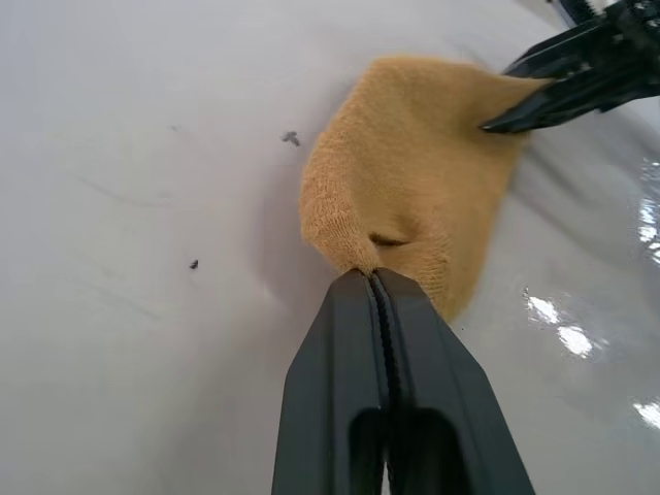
What's the distance to the spot at pixel (455, 141) from the camera position? Use centimetres. Roughly is fine. 18 cm
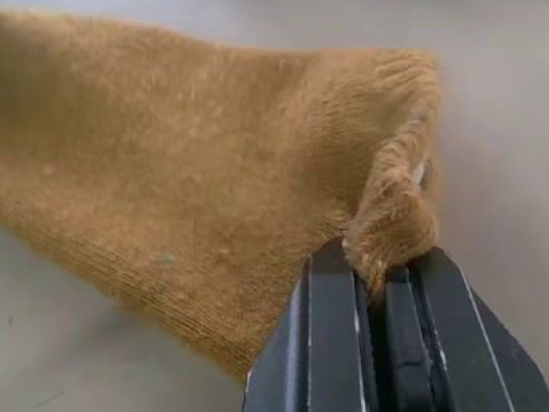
What's the distance to the spot at pixel (109, 302) from the camera position? Use centimetres. Roughly is fine. 11 cm
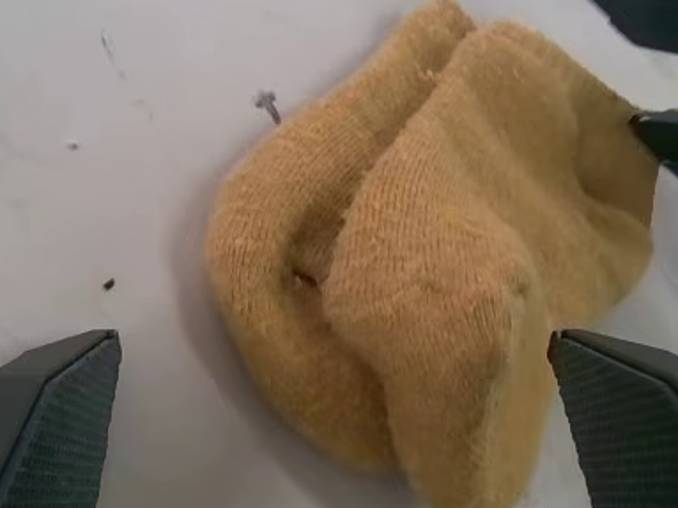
What's the distance to the spot at pixel (321, 422) from the camera position? Use centimetres. Roughly is fine. 12 cm
